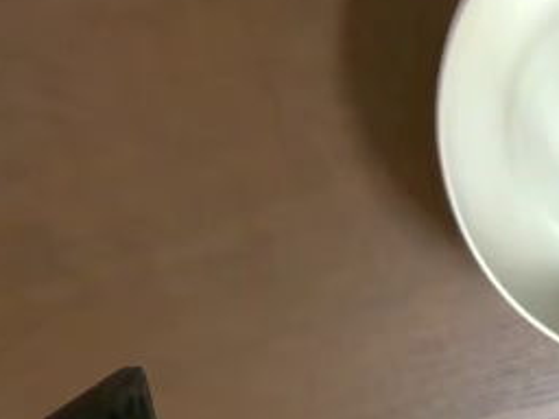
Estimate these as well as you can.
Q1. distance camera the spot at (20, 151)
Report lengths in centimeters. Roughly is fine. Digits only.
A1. 31

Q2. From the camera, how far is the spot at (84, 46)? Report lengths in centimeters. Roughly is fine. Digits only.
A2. 30

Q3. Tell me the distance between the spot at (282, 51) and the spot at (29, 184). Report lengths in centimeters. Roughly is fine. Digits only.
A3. 12

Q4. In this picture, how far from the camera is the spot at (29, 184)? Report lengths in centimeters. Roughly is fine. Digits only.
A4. 31

